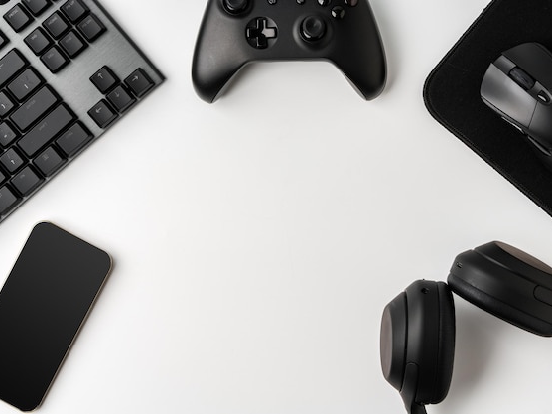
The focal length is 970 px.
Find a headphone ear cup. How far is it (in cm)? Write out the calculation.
Location: (419, 343)
Opposite edges: (416, 403), (422, 280)
Size in pixels = sqrt((422 - 416)^2 + (403 - 280)^2) = 123 px
Actual size ≈ 9.0 cm
Distance from the camera = focal length * actual size / size in pixels = 970 * 9.0 / 123 = 71.0 cm
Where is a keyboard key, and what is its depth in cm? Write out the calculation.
Location: (46, 130)
Opposite edges: (23, 150), (69, 110)
Size in pixels = sqrt((69 - 23)^2 + (150 - 110)^2) = 61 px
Actual size ≈ 4.7 cm
Distance from the camera = focal length * actual size / size in pixels = 970 * 4.7 / 61 = 74.7 cm
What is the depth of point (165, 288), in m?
0.776
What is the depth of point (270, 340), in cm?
77.1
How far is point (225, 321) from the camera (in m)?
0.773
